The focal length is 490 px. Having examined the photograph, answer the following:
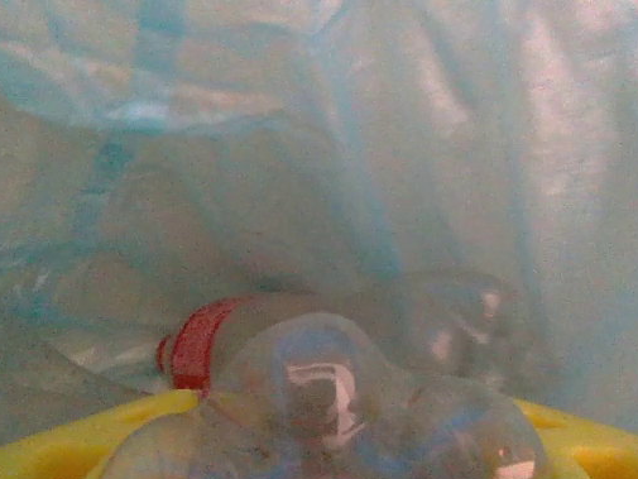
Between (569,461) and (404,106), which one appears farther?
(404,106)

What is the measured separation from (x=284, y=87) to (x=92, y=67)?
4.4 cm

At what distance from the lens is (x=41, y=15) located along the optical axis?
9.8 centimetres

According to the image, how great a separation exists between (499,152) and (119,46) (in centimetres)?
8.5

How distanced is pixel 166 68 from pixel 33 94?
0.034 metres

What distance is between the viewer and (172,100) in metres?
0.118

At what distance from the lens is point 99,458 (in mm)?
70

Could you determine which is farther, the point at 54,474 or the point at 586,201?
the point at 586,201

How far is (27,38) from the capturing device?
10.2cm

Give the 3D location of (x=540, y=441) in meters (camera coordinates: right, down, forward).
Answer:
(0.032, 0.029, 0.070)

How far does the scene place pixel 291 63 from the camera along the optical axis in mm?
104

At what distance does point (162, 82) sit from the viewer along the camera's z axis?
0.114 m

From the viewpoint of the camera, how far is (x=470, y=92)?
0.332ft

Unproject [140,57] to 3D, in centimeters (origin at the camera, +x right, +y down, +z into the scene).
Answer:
(-3.9, -4.0, 10.9)

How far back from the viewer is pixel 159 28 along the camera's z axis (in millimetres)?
102

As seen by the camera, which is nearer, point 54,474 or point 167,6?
point 54,474

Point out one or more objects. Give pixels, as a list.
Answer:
- clear bottle (331, 434)

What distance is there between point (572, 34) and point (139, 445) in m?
0.101
